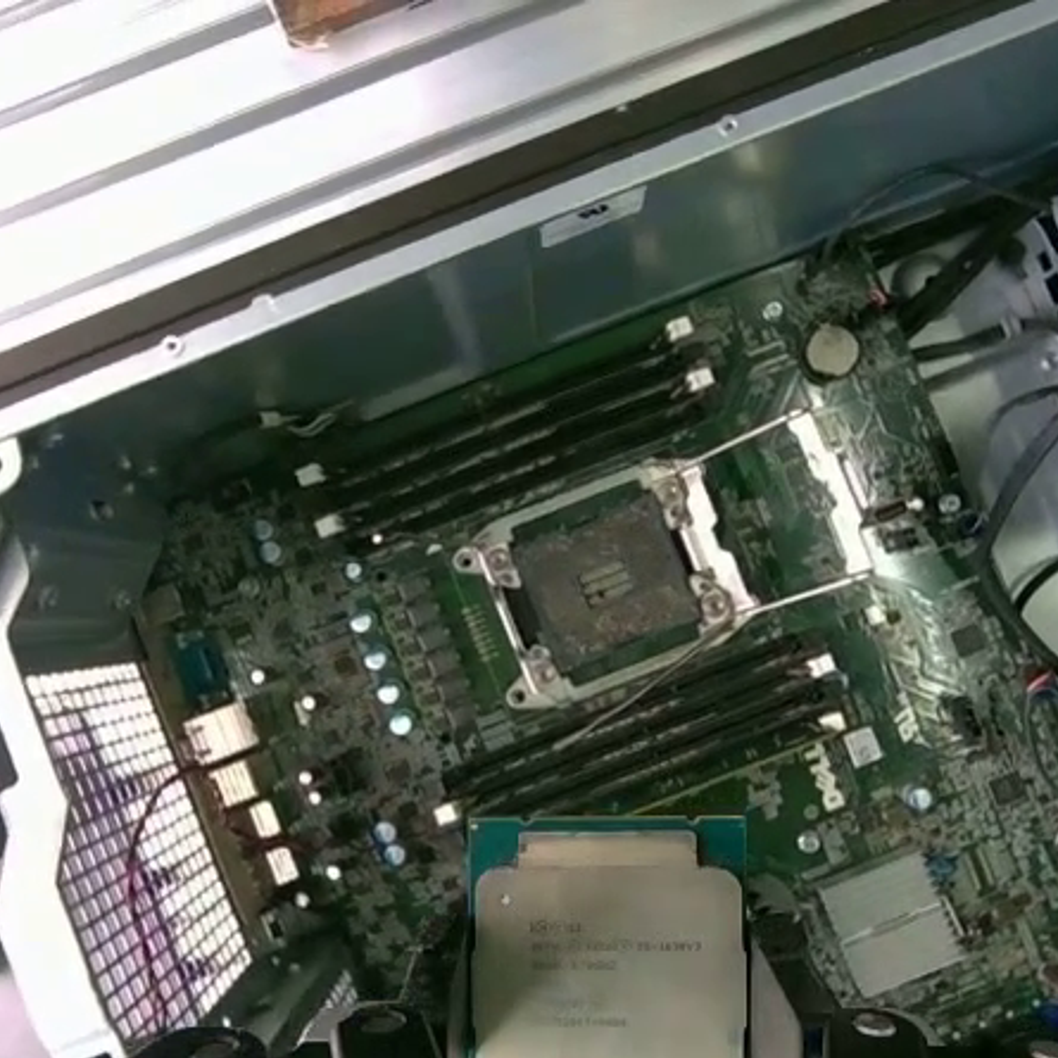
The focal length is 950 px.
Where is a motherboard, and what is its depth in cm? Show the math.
Location: (643, 571)
Edges: (239, 847), (988, 614)
Span in pixels = √((988 - 239)² + (847 - 614)²) = 784 px
Physical span ≈ 29.6 cm
Depth = focal length × physical span / span in pixels = 950 × 29.6 / 784 = 35.9 cm
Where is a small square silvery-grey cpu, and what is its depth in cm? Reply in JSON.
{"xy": [607, 968], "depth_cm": 14.8}
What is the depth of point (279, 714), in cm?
36.1
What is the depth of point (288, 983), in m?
0.32
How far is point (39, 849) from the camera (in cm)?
21.9
